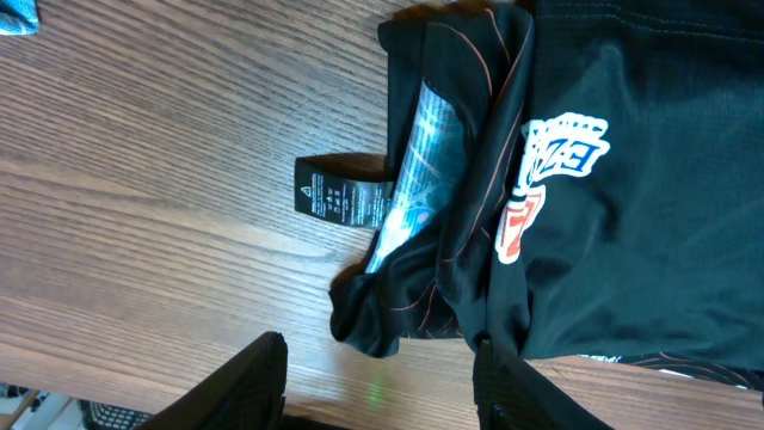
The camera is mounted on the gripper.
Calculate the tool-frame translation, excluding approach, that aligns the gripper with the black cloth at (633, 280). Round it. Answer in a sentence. The sideways and vertical offset from the gripper's axis to the black cloth at (633, 280) is 12 cm to the right and 3 cm down.
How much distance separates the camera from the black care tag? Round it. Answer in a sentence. Relative to the camera, the black care tag sits at a depth of 18 cm.
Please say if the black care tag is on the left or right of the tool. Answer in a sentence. The lateral correction needed for the black care tag is to the left.
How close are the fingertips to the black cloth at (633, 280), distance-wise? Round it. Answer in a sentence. Right now, the black cloth at (633, 280) is 15 cm from the gripper tips.
